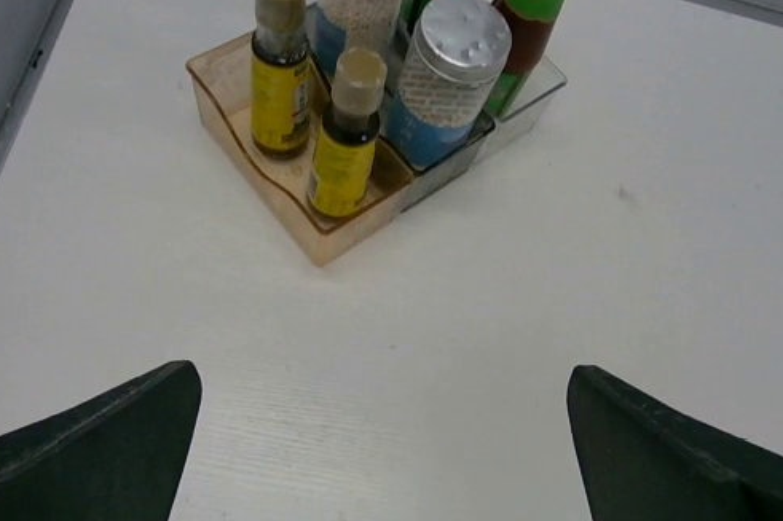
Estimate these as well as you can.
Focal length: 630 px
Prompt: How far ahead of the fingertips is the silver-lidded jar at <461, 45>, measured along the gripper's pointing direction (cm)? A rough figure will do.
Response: Around 26 centimetres forward.

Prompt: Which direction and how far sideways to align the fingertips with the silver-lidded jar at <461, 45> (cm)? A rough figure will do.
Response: Roughly 4 centimetres right.

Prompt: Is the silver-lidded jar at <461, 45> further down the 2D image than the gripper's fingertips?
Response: No.

